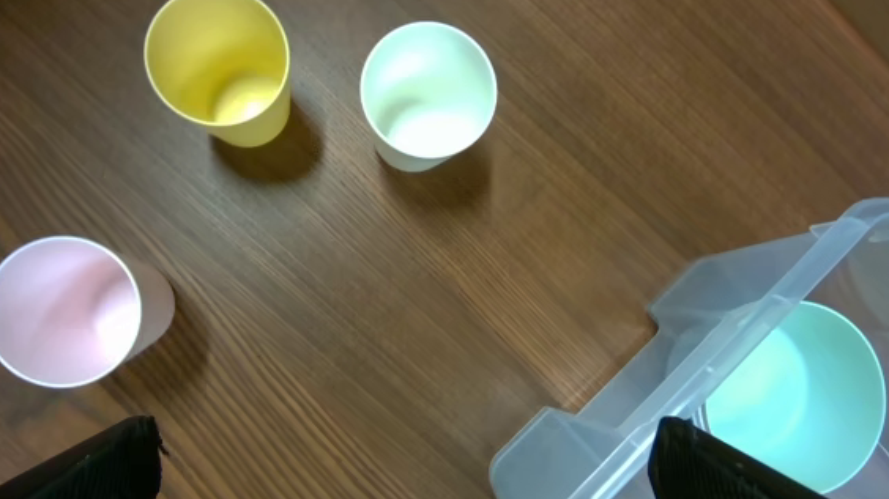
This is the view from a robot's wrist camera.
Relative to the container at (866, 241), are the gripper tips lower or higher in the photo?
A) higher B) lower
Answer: B) lower
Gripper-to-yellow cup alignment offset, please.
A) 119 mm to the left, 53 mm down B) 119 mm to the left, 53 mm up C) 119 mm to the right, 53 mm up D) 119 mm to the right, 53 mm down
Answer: B) 119 mm to the left, 53 mm up
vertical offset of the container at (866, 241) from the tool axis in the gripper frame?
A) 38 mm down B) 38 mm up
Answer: A) 38 mm down
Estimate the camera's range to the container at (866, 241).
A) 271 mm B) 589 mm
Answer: A) 271 mm
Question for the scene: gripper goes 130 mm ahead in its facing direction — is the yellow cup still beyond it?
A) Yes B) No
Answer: A) Yes
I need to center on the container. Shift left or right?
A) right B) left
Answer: A) right
